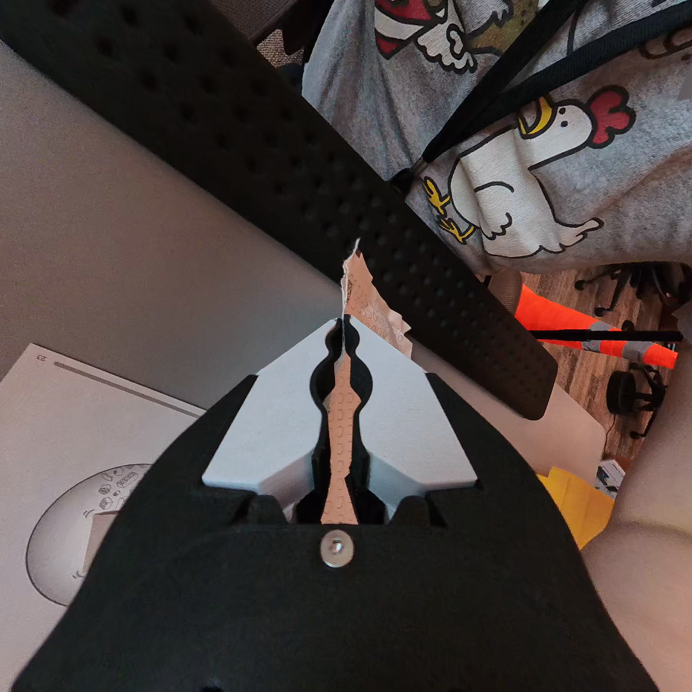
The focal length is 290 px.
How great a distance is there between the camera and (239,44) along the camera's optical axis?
0.188m

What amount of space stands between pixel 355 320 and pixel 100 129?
0.632 ft

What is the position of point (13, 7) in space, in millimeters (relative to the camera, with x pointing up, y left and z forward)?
(160, 157, 137)

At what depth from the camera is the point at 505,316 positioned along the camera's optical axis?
358 millimetres

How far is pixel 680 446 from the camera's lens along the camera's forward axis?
0.227m

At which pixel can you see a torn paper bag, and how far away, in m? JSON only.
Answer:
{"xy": [368, 299], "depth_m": 0.176}

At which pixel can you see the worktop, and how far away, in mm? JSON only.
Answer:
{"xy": [112, 232], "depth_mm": 175}

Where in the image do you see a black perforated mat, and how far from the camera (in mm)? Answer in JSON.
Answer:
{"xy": [262, 131], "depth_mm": 198}

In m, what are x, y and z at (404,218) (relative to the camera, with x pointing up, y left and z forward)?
(0.117, -0.054, 0.267)

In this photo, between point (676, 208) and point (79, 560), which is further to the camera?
point (676, 208)

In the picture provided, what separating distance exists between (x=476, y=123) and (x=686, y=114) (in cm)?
12.0

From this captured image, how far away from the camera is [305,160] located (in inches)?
8.46

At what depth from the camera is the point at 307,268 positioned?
0.242 meters

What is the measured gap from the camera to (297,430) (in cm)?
7.6

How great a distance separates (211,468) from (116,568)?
2.2 cm

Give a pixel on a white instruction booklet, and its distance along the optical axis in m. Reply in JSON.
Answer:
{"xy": [75, 430], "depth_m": 0.170}

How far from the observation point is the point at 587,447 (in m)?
0.546

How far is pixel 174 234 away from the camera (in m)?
0.192

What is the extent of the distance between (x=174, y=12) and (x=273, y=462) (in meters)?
0.258

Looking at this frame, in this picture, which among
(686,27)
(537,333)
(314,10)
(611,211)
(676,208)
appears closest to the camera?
(686,27)

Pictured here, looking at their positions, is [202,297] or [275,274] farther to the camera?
[275,274]
